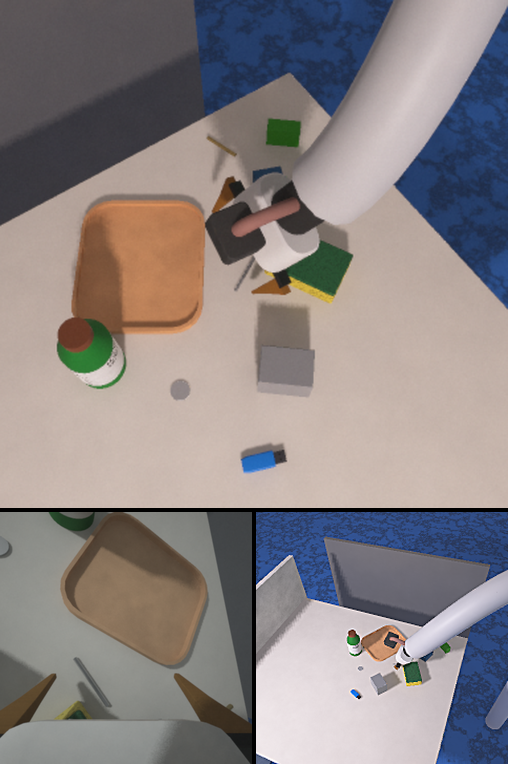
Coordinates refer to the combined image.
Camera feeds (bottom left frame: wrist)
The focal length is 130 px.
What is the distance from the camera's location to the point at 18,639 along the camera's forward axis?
0.377 feet

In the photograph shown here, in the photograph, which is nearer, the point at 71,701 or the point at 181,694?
the point at 71,701

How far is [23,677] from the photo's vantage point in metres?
0.113

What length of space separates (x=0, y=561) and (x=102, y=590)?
9.9 centimetres

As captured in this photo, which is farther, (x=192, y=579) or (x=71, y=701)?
(x=192, y=579)

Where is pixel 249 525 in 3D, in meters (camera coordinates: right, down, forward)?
(0.364, -0.336, 0.426)

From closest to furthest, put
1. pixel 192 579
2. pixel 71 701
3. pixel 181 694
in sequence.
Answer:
pixel 71 701
pixel 181 694
pixel 192 579

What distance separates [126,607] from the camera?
15.7cm

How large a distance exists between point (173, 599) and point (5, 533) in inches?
7.84

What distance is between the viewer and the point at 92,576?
0.478ft

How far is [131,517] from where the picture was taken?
0.167 m

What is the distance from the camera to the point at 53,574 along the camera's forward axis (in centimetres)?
13.3

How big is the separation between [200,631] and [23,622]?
0.712 feet

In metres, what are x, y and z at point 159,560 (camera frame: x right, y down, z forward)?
(0.045, -0.105, 0.184)

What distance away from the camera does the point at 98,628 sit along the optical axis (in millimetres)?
139

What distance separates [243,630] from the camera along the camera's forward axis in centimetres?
46.0

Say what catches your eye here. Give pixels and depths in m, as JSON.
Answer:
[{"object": "tray", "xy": [136, 589], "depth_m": 0.165}]

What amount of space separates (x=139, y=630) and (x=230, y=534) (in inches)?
22.25
